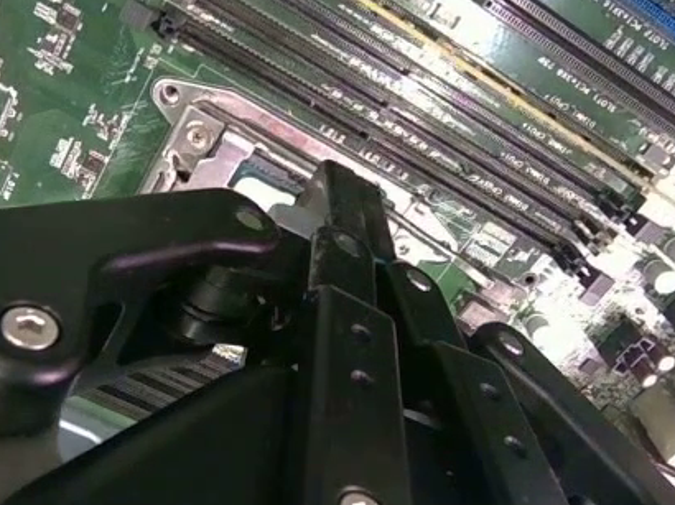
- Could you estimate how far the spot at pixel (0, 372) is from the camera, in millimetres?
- Approx. 63 mm
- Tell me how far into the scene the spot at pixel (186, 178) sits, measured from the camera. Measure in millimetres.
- Approx. 190 mm
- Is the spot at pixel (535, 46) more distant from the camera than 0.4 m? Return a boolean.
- False
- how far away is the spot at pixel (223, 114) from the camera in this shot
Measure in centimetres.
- Approx. 18.2 cm
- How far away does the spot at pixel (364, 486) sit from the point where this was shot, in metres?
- Approx. 0.067 m
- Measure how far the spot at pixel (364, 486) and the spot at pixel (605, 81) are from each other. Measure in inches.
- Approx. 5.8 in
